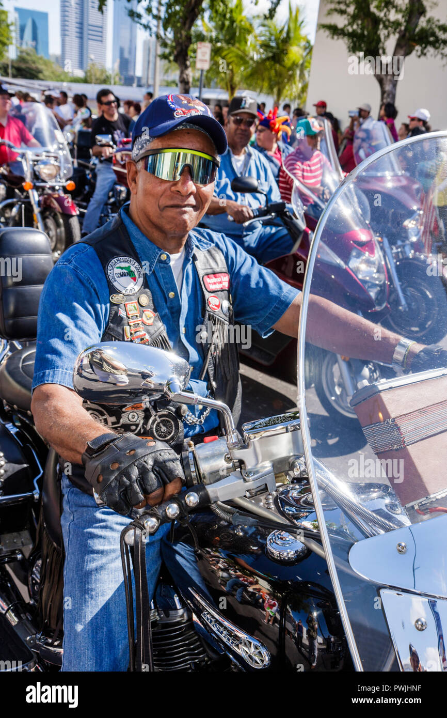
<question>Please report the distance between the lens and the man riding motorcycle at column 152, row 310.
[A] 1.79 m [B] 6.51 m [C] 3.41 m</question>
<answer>[A]</answer>
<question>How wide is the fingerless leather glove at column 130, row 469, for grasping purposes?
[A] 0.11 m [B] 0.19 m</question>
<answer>[A]</answer>
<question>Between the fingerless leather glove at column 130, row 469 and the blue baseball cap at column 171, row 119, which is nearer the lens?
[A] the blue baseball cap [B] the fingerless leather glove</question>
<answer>[B]</answer>
